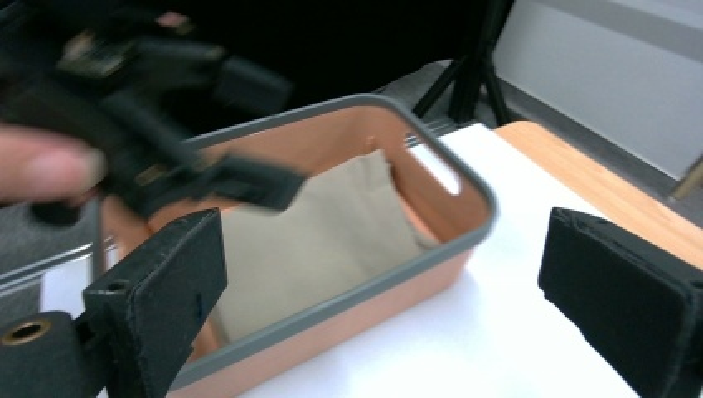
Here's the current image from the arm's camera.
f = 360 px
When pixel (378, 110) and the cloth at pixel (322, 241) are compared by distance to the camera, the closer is the cloth at pixel (322, 241).
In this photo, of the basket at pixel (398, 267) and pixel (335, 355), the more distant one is pixel (335, 355).
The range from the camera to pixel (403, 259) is 287 mm.
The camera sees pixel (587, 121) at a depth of 1355 mm.
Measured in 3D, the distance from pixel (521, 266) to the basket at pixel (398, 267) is 162 mm.
